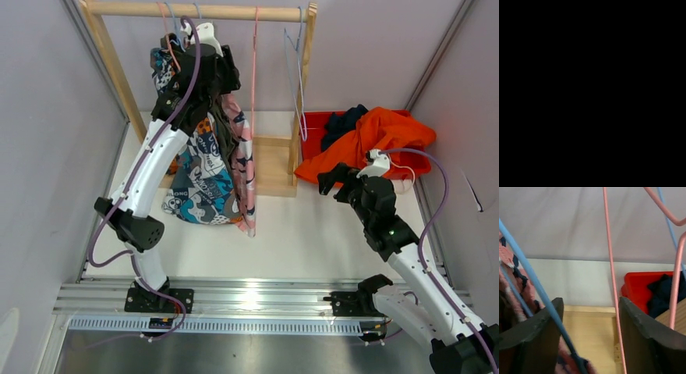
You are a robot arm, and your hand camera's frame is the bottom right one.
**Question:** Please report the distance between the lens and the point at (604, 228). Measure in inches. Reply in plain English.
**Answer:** Looking through the camera, the point at (604, 228) is about 21.5 in away.

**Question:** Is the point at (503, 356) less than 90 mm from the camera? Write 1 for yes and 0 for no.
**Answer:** 1

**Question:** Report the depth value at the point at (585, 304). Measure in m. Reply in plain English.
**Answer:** The distance from the camera to the point at (585, 304) is 0.615 m.

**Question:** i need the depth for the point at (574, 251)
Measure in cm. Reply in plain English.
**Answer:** From the viewpoint of this photo, the point at (574, 251) is 63.1 cm away.

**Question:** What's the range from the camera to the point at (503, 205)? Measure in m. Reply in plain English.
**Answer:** The point at (503, 205) lies at roughly 0.440 m from the camera.

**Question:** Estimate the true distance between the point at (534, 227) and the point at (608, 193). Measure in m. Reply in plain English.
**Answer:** The segment joining the point at (534, 227) and the point at (608, 193) has a length of 0.204 m.

